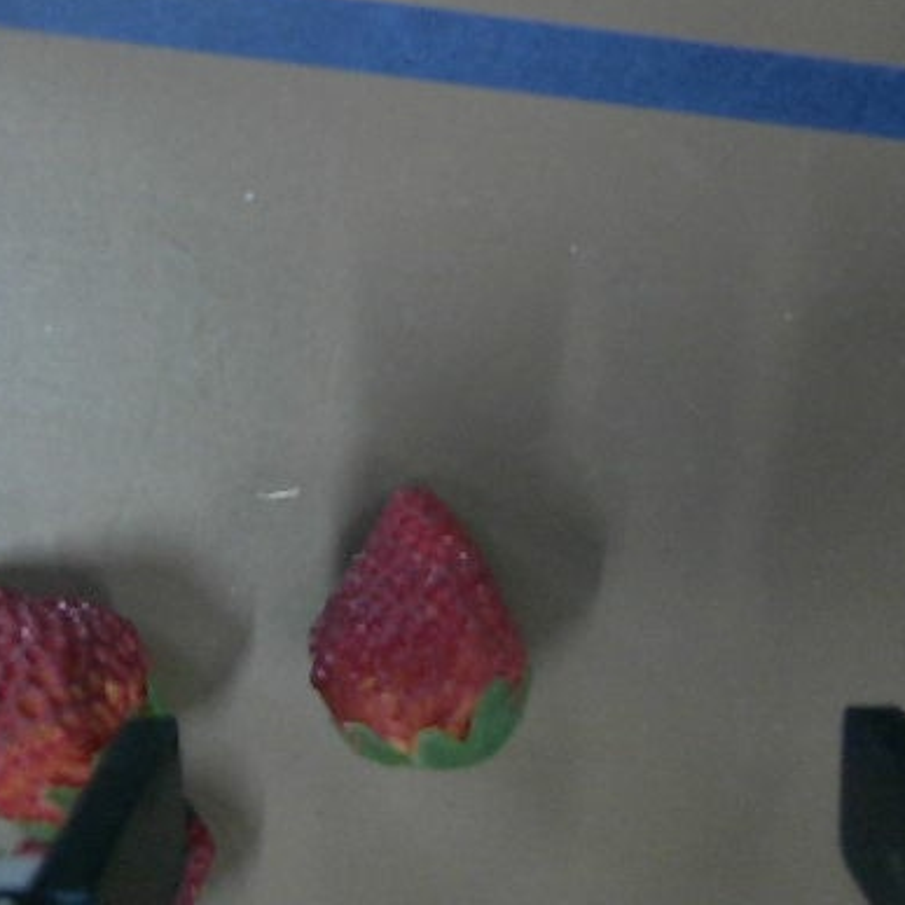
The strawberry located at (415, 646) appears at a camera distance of 15 cm.
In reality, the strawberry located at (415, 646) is 3 cm wide.
